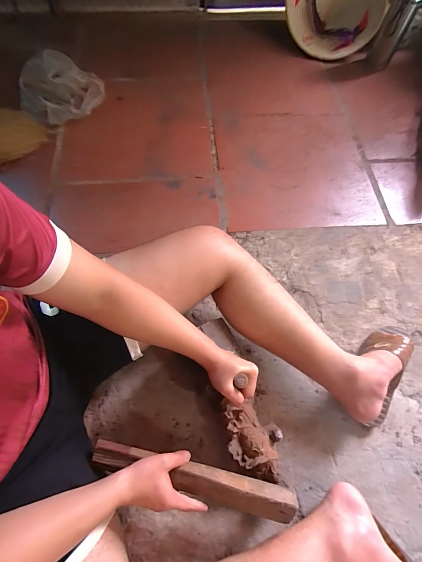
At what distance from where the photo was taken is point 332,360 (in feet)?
1.84

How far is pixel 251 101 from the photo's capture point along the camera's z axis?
3.356 feet

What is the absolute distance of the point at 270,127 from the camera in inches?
39.37

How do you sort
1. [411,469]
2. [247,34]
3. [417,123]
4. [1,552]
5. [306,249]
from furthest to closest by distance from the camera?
[247,34] > [417,123] > [306,249] > [411,469] > [1,552]

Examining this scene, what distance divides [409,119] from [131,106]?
3.212ft

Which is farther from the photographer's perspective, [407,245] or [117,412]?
[407,245]

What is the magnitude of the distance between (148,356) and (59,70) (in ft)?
2.89

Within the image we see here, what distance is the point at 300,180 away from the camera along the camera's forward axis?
0.92 m

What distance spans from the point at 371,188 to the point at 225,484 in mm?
907

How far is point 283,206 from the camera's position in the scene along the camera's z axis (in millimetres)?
887

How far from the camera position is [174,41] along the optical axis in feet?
3.59

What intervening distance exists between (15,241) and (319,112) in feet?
3.57

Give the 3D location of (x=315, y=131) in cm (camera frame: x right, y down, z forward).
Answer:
(36.4, -52.1, 101.5)

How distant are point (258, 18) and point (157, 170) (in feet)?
2.97

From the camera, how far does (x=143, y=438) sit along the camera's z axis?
23.88 inches

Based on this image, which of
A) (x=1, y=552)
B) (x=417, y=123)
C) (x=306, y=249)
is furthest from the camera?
(x=417, y=123)

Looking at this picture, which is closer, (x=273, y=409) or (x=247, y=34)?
(x=273, y=409)

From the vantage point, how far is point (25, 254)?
0.31 metres

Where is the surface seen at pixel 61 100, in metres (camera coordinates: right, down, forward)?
(-0.462, -0.558, 0.902)

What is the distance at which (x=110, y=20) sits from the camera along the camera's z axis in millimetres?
1052

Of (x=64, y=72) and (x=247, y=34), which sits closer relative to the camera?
(x=64, y=72)

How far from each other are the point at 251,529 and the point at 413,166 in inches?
43.84

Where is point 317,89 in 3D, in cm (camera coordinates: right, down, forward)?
(39.9, -72.1, 109.3)
